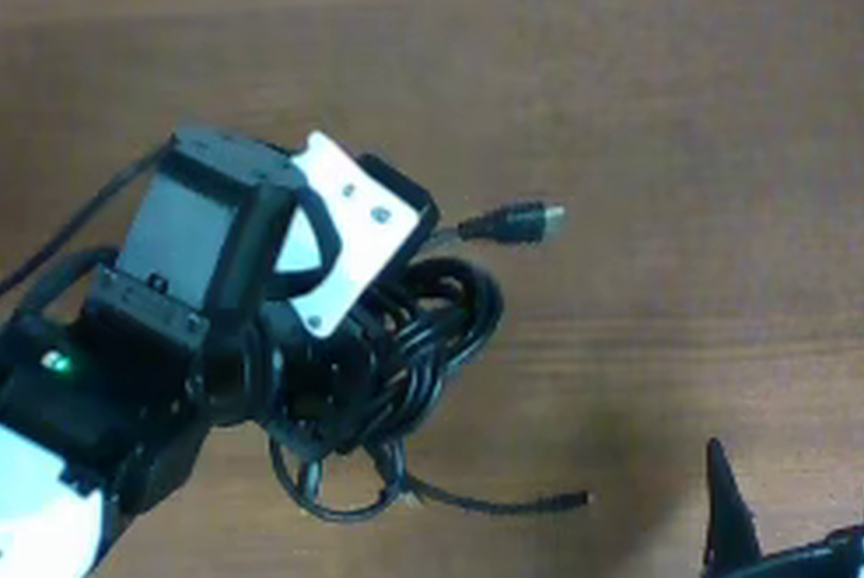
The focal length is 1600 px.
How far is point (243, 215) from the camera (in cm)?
58.5
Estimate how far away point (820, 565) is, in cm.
70.3
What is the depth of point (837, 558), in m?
0.70
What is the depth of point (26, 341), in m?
0.56
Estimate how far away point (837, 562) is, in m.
0.70
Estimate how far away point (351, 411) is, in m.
0.70
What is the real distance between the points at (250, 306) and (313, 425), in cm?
10.7
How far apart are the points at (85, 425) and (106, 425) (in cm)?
0.7
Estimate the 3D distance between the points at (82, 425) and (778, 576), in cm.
33.5
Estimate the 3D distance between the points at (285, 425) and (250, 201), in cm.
15.9
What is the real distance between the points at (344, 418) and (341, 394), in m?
0.01
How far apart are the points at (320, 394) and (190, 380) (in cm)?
12.0
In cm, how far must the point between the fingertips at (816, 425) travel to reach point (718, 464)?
5.6
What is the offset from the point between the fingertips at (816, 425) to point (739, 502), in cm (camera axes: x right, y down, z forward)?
-4.7, 3.4, -3.5
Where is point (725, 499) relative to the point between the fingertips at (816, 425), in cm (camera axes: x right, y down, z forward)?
-5.2, 3.3, -3.2
